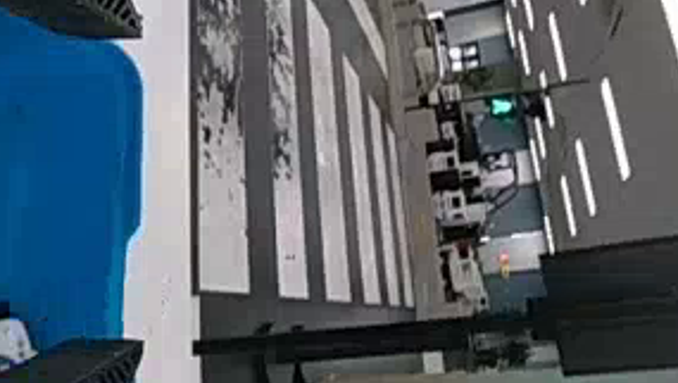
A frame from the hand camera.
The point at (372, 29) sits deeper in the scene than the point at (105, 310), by 5.99 m.
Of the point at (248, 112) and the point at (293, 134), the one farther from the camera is the point at (293, 134).
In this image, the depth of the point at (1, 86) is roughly 0.32 m.
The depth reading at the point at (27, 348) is 0.27 m.
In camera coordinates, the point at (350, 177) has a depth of 4.31 m.
